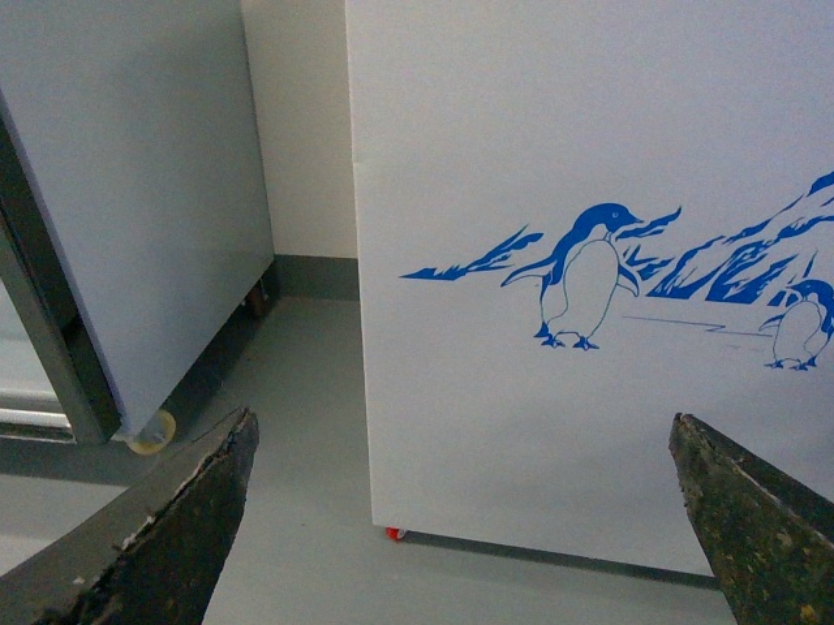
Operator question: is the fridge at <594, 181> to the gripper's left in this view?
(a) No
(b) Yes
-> (a) No
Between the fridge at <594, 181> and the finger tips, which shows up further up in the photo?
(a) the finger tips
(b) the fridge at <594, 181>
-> (b) the fridge at <594, 181>
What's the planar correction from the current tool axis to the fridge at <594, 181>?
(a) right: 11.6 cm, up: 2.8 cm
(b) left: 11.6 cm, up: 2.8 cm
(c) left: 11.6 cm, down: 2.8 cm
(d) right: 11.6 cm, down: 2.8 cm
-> (d) right: 11.6 cm, down: 2.8 cm
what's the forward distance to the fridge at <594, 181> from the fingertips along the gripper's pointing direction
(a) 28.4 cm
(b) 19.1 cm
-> (a) 28.4 cm
